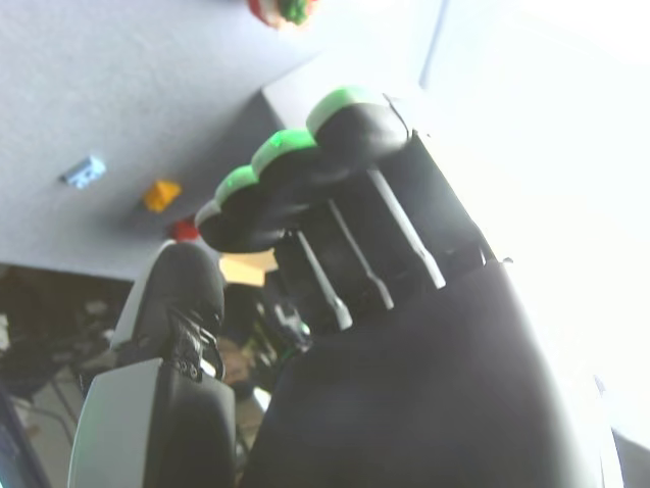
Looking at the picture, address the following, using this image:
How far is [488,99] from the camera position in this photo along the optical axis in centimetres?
46.4

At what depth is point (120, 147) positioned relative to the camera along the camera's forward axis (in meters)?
0.354

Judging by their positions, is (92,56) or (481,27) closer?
(92,56)

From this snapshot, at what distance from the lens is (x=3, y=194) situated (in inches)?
12.82

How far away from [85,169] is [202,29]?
17.6 cm

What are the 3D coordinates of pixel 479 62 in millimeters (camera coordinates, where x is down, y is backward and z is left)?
(-238, -438, -202)

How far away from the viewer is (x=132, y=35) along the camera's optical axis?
26.8cm

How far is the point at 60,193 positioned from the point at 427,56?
50.0cm

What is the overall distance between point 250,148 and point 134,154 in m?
0.145

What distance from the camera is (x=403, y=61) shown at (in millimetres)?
486

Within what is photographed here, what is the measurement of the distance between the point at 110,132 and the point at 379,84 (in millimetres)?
273

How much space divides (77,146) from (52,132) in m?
0.026

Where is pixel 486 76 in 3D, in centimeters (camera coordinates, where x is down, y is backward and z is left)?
(-22.4, -44.3, -21.5)

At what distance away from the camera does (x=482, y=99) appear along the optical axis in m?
0.473

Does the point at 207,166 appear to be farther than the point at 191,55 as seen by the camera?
Yes

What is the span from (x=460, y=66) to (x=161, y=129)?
0.394 m

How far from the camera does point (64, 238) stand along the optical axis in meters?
0.426

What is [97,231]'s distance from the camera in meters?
0.448

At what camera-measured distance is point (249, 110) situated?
406 mm

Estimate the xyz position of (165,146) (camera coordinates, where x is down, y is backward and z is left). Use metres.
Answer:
(-0.106, -0.386, 0.174)
